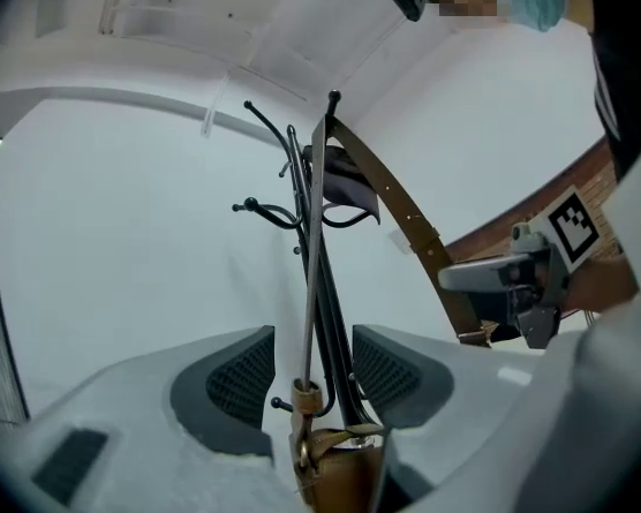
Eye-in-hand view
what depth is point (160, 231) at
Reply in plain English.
0.394 metres, roughly.
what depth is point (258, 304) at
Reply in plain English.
0.503 metres, roughly.
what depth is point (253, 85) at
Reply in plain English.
0.993 metres, roughly.
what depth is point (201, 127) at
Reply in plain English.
0.612 metres, roughly.
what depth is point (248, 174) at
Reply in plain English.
0.686 metres, roughly.
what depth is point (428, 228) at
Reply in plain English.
0.197 metres, roughly.
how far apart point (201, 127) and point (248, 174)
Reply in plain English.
Estimated: 0.377 metres.
